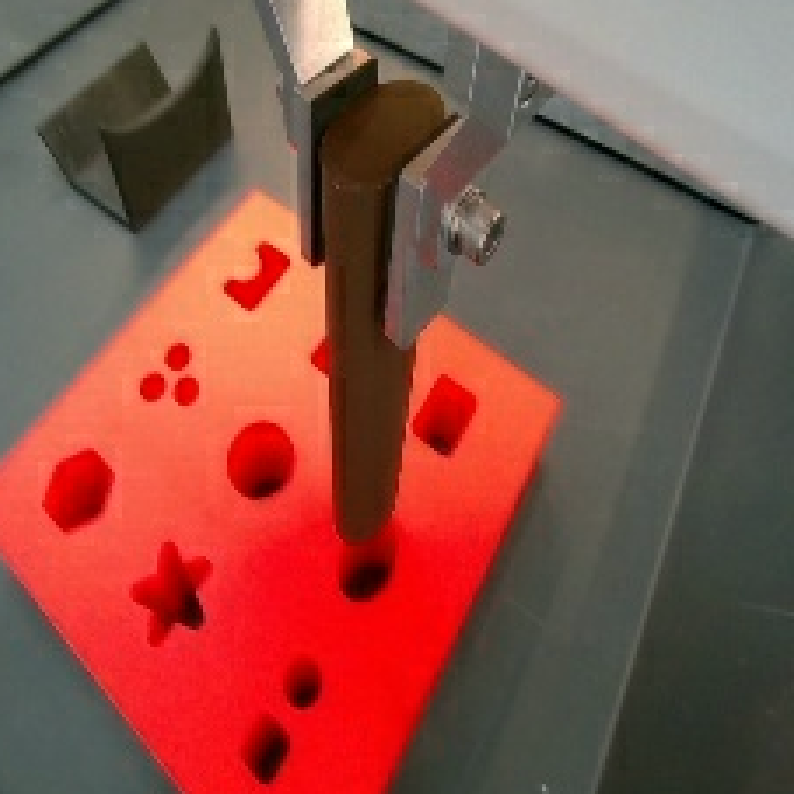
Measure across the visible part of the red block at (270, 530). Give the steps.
Real size ≈ 23.2 cm
Edges: (67, 390), (447, 653)
Size in the image = √((447 − 67)² + (653 − 390)²) = 462 px
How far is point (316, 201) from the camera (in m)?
0.138
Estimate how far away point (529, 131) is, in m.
0.492
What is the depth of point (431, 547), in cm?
26.9
